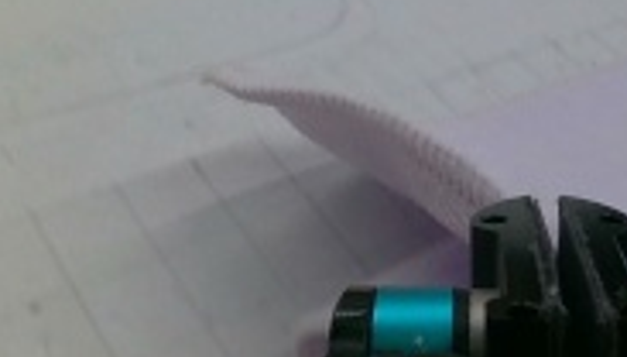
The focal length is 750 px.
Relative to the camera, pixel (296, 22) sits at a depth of 10.0 in.
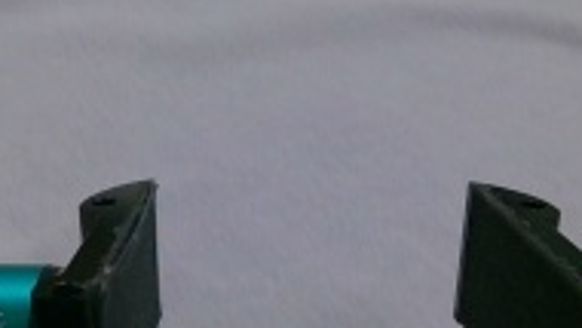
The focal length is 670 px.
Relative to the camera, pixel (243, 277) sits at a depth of 6.9 in.
